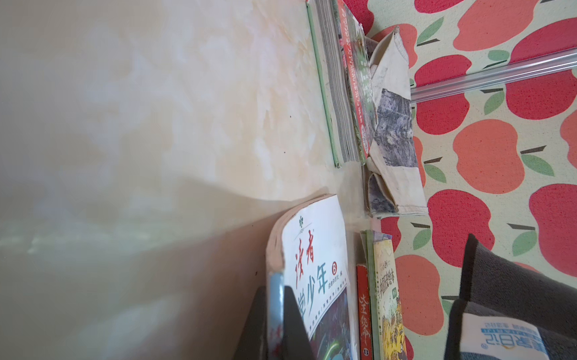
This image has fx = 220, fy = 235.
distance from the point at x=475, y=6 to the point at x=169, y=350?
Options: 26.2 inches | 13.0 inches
26.2 inches
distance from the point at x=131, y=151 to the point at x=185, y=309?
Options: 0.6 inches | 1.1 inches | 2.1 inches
2.1 inches
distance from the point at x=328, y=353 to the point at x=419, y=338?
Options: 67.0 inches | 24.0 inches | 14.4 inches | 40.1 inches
24.0 inches
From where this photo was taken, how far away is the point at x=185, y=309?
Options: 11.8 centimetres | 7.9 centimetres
7.9 centimetres
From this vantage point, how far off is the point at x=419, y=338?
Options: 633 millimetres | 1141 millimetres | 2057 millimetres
633 millimetres
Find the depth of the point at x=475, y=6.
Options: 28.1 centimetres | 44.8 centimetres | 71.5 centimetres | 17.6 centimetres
44.8 centimetres
